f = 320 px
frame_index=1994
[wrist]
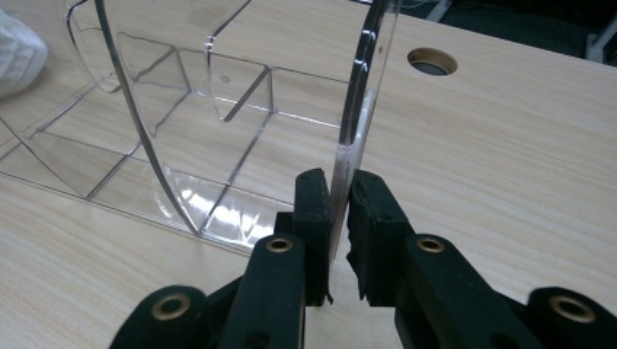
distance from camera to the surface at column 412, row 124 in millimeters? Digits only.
258
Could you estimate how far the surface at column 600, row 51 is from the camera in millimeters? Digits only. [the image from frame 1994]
1530
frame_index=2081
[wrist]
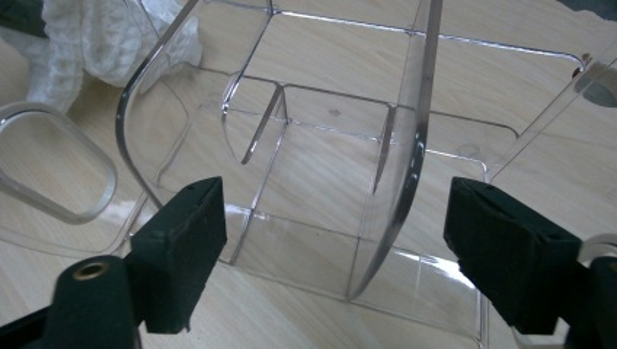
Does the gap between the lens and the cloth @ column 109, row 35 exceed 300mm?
No
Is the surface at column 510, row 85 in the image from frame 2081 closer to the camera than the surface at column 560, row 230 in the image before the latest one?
No
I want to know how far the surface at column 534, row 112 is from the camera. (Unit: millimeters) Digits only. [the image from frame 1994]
273
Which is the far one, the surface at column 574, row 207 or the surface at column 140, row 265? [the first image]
surface at column 574, row 207
